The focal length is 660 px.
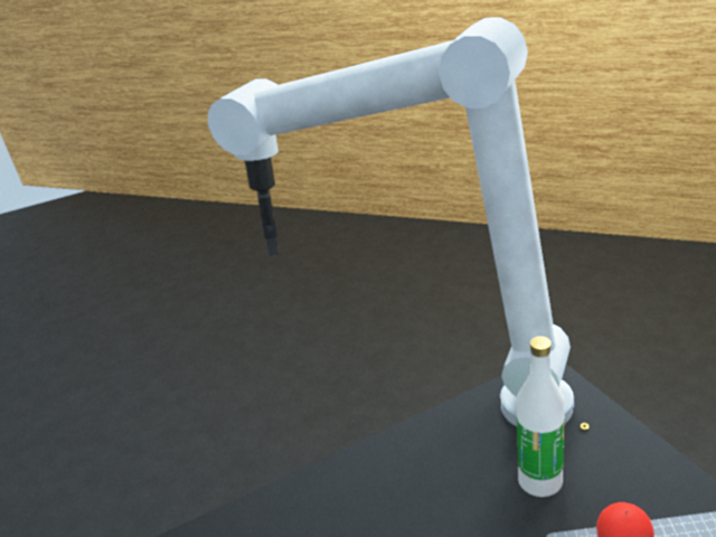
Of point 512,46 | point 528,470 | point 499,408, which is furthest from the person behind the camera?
point 499,408

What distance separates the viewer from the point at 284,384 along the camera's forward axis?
2.578 m

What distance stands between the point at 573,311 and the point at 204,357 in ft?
5.104

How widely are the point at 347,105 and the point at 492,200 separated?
0.285 m

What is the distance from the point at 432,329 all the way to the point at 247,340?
2.606ft

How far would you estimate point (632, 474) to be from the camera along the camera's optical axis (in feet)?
3.678

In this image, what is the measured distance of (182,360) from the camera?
2.809 meters

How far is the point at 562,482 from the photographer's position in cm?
112.5

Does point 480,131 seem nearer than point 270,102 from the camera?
Yes

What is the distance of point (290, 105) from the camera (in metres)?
1.135

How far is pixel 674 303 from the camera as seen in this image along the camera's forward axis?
265.2 centimetres

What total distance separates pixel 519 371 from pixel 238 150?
2.137ft

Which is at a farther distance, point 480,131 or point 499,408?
point 499,408

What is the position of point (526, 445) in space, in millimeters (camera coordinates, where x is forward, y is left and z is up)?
(1070, -276, -291)

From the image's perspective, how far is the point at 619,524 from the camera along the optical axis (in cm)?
96.0

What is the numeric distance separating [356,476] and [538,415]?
14.87 inches

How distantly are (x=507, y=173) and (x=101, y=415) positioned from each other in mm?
2094

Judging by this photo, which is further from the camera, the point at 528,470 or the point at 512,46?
the point at 528,470

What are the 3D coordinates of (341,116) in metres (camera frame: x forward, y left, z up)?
(1.114, 0.027, 0.255)

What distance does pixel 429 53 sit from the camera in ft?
3.280

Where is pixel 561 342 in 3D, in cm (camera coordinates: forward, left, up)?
(122.2, -38.2, -14.0)

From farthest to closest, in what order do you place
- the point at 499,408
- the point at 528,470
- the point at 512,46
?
the point at 499,408 → the point at 528,470 → the point at 512,46

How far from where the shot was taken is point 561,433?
3.456 ft
